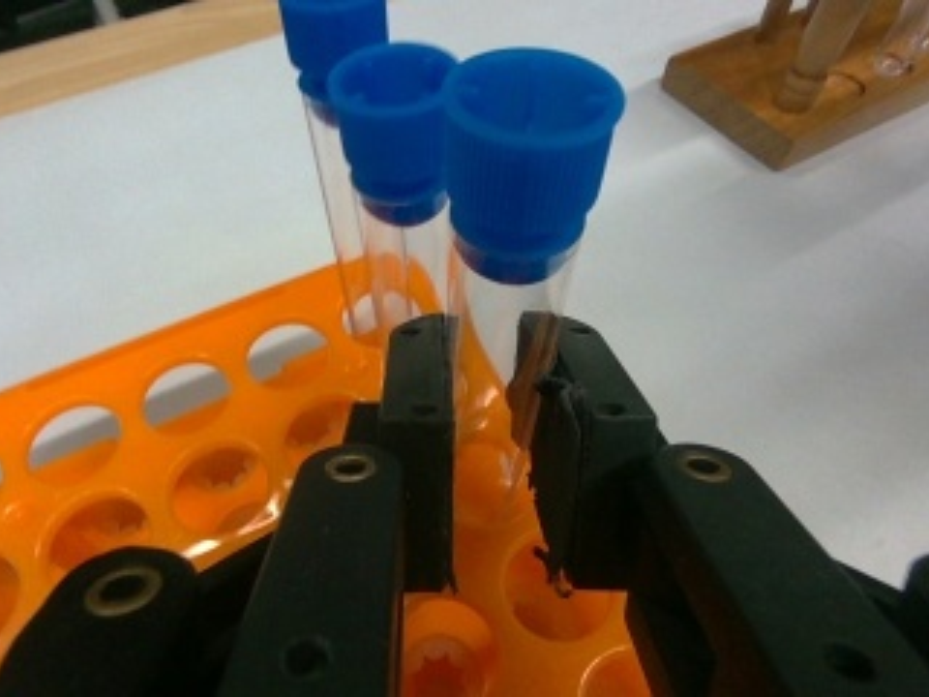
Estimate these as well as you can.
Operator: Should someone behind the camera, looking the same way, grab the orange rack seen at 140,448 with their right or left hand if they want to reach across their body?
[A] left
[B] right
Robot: B
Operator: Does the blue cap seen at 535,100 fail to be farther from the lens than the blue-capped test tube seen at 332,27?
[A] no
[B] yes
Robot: B
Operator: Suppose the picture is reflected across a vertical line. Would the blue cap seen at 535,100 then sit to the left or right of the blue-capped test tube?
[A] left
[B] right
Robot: A
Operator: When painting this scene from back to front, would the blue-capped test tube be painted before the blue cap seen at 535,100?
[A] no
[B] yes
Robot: B
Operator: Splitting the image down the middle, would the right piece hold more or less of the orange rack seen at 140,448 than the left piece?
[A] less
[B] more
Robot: A
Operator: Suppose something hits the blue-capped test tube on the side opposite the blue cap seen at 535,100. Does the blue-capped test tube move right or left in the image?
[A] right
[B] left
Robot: A
